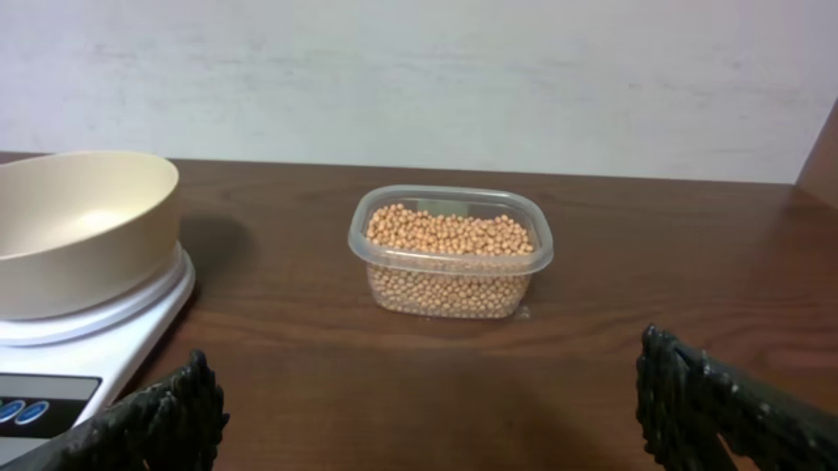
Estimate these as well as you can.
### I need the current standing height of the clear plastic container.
I'd say 0.07 meters.

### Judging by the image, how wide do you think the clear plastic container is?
Just about 0.15 meters.

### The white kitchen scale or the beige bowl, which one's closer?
The white kitchen scale is the nearer one.

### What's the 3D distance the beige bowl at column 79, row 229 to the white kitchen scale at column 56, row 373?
~0.15 meters

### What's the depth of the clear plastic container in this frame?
0.32 meters or so.

